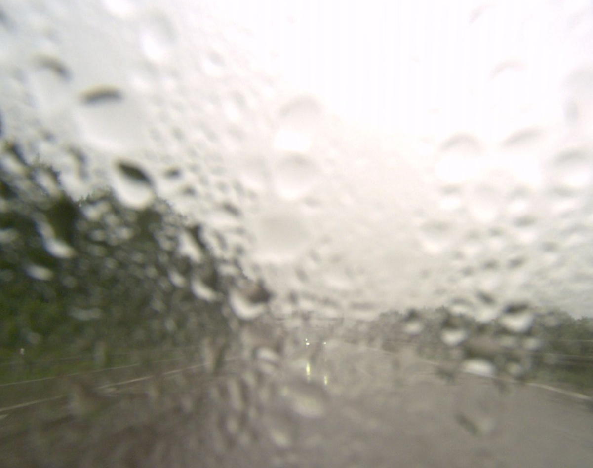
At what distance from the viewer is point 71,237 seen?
1506 inches

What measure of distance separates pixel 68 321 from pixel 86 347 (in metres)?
2.61

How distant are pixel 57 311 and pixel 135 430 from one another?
28206 millimetres

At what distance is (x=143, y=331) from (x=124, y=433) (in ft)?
125

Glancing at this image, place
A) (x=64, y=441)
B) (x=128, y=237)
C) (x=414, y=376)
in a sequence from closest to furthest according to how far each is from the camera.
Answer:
(x=64, y=441), (x=414, y=376), (x=128, y=237)

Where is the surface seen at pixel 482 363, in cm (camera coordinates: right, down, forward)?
(767, 532, 1782)

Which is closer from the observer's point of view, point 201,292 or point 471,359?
point 471,359

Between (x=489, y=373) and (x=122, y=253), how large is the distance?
37505 millimetres

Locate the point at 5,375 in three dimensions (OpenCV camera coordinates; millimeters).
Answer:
(-13967, 6687, 20680)

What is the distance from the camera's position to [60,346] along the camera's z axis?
28511mm

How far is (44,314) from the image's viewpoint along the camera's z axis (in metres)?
27.3

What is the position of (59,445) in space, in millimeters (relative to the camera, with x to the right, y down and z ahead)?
(-3821, 3343, 6669)

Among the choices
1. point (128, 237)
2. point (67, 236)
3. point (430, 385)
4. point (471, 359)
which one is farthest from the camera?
point (128, 237)

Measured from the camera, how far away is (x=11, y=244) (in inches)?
1351

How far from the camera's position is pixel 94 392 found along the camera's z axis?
13512mm

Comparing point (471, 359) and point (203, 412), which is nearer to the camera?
point (203, 412)

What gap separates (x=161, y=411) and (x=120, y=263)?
4320 centimetres

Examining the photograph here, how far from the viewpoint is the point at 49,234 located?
35641mm

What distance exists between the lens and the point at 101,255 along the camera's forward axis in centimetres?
3952

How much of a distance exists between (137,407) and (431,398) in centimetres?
708

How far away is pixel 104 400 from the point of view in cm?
1166

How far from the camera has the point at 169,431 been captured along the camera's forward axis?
24.6ft
